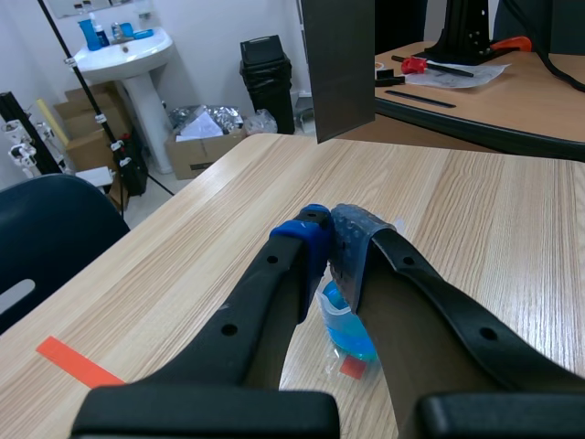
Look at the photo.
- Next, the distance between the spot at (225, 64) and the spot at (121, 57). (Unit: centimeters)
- 64.1 centimeters
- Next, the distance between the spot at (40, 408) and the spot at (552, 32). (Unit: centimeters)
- 121.5 centimeters
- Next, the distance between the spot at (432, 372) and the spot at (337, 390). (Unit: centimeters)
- 25.7 centimeters
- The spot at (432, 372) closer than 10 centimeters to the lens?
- yes
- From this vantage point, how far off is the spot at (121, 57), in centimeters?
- 203.9 centimeters
